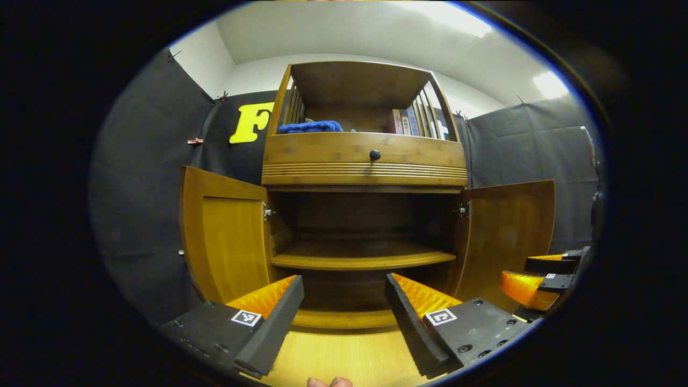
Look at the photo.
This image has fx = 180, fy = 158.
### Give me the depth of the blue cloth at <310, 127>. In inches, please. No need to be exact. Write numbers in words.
Eighteen inches.

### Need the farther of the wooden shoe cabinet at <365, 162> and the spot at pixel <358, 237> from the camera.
The spot at pixel <358, 237>.

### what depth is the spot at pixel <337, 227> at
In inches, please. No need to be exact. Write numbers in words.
Thirty inches.

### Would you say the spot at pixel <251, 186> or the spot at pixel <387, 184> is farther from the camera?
The spot at pixel <387, 184>.

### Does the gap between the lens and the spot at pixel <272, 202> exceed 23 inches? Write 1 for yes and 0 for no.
0

